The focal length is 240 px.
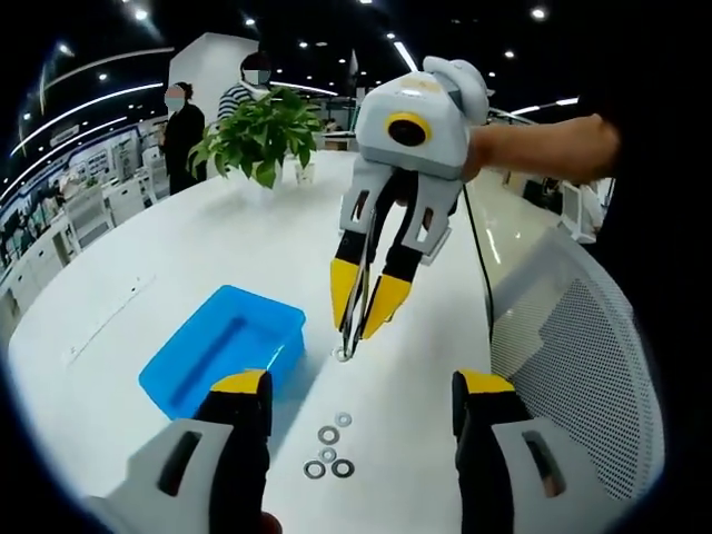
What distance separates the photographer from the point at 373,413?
19.4 centimetres

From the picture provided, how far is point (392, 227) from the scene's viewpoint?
1.732 ft

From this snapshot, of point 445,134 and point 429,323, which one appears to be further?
point 429,323

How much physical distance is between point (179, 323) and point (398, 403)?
306 millimetres

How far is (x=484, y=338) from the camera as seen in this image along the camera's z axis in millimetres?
272

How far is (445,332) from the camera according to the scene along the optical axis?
284 millimetres

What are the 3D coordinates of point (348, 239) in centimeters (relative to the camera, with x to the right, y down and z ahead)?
(-0.8, -2.0, 16.4)

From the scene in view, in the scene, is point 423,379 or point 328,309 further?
point 328,309

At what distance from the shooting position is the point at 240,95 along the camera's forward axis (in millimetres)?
985

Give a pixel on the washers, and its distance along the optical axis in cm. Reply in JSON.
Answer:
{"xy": [329, 435], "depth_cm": 17.3}

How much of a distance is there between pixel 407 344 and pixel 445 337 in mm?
52

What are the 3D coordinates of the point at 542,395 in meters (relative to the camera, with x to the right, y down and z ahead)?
(0.198, 0.139, 0.169)

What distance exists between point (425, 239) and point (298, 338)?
160 millimetres

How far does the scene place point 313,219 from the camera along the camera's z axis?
1.783 ft

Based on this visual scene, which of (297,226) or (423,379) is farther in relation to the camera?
(297,226)

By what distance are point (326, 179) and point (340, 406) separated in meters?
0.831

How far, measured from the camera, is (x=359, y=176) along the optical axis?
0.171 m

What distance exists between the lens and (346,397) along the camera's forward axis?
208mm
